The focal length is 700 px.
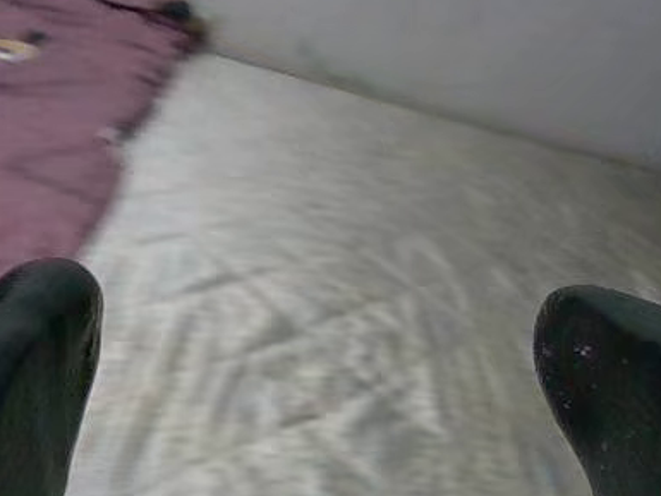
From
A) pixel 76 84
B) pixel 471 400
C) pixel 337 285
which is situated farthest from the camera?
pixel 76 84

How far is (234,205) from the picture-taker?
87.6 centimetres

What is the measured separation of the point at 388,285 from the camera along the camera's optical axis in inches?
32.41

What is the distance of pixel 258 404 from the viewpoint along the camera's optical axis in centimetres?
59.2

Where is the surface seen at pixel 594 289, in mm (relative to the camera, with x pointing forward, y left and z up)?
(99, -36, -6)

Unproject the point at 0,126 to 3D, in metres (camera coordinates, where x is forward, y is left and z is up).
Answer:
(0.822, 0.405, 0.150)

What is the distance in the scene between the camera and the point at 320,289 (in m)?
0.772

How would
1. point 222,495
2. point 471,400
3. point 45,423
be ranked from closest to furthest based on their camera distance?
point 45,423 < point 222,495 < point 471,400

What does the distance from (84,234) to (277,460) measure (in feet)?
1.078

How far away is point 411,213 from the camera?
3.325 ft

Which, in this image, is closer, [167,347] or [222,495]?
[222,495]

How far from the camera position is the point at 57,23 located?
44.90 inches

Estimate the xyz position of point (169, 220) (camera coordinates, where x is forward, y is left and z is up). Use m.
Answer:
(0.799, 0.190, 0.032)

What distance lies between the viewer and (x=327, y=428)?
1.949 ft

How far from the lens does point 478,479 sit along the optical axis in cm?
59.6

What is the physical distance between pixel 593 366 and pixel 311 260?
0.732m

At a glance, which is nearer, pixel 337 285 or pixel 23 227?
pixel 23 227

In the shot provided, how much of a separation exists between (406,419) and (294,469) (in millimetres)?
133

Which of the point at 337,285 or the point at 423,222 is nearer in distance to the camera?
the point at 337,285

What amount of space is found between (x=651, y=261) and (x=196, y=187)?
72.8 cm

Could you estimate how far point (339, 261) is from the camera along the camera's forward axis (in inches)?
32.87

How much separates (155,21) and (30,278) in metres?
1.261

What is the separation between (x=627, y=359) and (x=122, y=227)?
2.386ft
